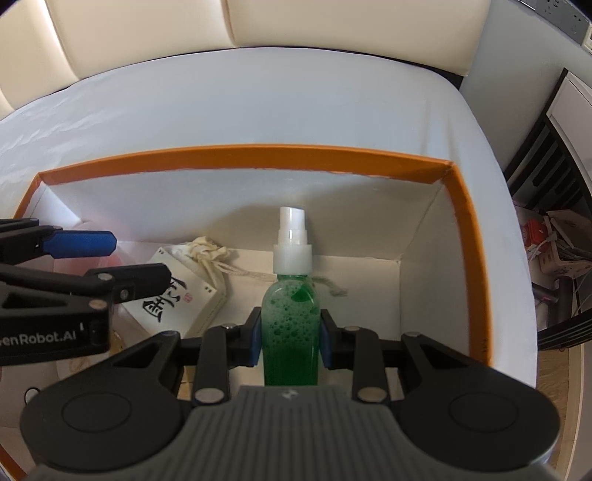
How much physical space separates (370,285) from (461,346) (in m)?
0.112

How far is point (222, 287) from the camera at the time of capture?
20.0cm

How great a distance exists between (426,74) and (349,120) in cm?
23.7

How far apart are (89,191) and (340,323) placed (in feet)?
0.701

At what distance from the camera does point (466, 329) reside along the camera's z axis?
0.315ft

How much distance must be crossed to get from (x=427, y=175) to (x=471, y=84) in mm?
581

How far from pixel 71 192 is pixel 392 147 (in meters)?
0.320

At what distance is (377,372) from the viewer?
0.066 m

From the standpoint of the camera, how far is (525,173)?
1.938ft

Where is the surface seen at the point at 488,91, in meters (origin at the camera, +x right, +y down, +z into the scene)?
(0.458, -0.370, 0.447)

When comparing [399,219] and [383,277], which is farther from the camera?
[383,277]

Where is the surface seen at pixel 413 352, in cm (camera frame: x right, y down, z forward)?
(3.6, 3.1, 7.4)

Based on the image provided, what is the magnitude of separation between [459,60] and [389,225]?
1.517 feet

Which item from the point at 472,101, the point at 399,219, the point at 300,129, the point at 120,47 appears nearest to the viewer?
the point at 399,219

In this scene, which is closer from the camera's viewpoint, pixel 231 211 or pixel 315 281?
pixel 231 211

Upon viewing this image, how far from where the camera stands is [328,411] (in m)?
0.051

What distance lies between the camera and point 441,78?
1.258ft

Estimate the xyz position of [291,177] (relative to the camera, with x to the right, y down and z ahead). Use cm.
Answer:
(-0.1, -3.8, 14.2)

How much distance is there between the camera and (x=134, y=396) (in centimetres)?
5.0

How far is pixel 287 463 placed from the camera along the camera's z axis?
37 mm

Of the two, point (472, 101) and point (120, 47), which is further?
point (472, 101)

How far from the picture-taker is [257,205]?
0.554 ft

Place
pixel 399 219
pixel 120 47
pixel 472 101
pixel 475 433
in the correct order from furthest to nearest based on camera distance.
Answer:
pixel 472 101 > pixel 120 47 > pixel 399 219 > pixel 475 433
